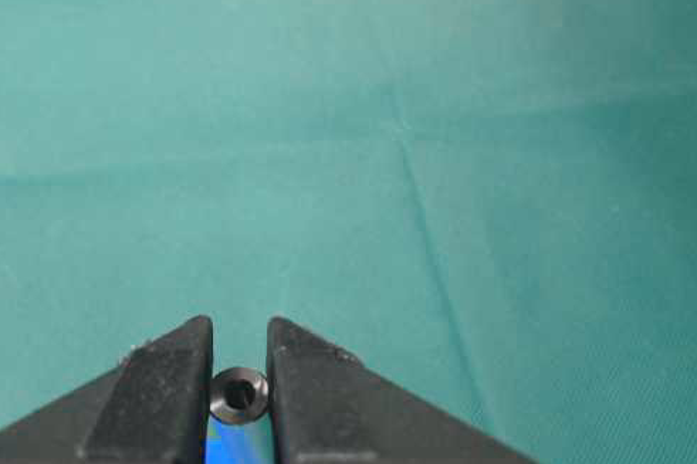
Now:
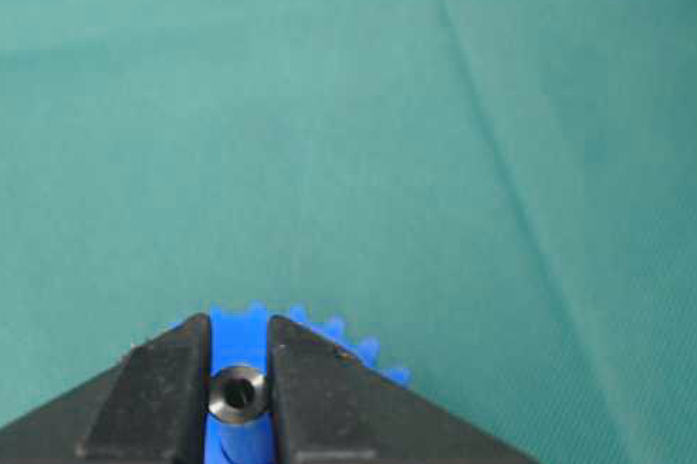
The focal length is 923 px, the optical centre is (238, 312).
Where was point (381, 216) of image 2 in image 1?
[343, 346]
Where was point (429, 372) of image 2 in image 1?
out of view
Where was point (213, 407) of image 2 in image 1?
moved
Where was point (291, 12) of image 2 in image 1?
[275, 156]
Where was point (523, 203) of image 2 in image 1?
[463, 342]
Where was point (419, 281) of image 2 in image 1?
hidden
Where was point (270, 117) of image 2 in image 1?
[253, 250]
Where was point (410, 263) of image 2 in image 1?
hidden
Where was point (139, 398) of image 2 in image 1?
on the gripper
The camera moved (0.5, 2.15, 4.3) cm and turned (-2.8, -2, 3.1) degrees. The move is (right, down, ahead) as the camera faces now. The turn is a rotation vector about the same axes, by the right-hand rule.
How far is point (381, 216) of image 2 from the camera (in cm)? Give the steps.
Same point in image 1: (343, 346)
Lens distortion: small
Corrected for the turn = (343, 346) rotated by (2.8, 2, -3.1) degrees = (376, 294)
Parallax in y = 294 - 216 = 78 px
Pixels from centre = 294 - 312 = -18 px
Depth = (focal length * move down - pixels from centre * move ahead) / parallax = (923 * 2.15 - (-18) * 4.3) / 78 = (1984.45 - (-77.4)) / 78 = 2061.85 / 78 = 26.4 cm
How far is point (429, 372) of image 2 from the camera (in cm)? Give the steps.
Same point in image 1: out of view, so can't triangulate
Depth ~ 23.6 cm
